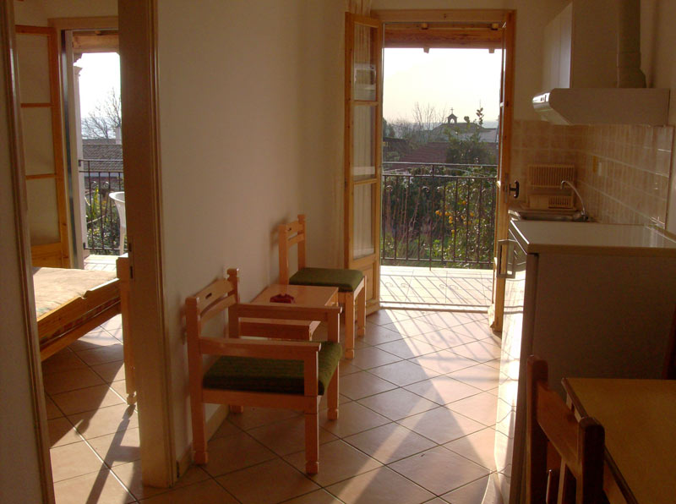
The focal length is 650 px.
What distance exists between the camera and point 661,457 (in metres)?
1.36

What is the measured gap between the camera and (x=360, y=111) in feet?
16.1

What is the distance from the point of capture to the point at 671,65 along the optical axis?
2953mm

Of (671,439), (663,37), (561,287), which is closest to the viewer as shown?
(671,439)

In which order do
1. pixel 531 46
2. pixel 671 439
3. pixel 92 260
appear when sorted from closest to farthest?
pixel 671 439 < pixel 531 46 < pixel 92 260

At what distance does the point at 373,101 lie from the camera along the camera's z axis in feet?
16.2

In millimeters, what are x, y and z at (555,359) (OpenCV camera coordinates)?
(777, 384, 2332)

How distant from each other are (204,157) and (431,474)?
68.7 inches

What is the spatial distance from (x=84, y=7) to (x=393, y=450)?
4.25m

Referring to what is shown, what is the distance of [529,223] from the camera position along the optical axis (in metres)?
2.76

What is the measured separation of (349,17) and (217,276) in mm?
2386

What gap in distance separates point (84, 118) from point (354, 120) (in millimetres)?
3423

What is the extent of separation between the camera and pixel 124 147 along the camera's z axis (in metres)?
2.50

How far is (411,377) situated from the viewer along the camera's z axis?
396cm

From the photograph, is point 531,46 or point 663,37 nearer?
point 663,37

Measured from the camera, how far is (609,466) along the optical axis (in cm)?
133

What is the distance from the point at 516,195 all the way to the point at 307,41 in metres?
1.94

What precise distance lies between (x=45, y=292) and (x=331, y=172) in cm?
227

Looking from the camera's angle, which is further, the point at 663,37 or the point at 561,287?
the point at 663,37

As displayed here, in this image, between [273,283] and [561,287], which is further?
[273,283]

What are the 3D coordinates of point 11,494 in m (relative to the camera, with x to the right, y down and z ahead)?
(-0.87, 0.64, 1.74)

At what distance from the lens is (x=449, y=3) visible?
15.9ft

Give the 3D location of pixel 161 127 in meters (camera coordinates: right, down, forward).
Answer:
(-0.68, -0.48, 2.54)
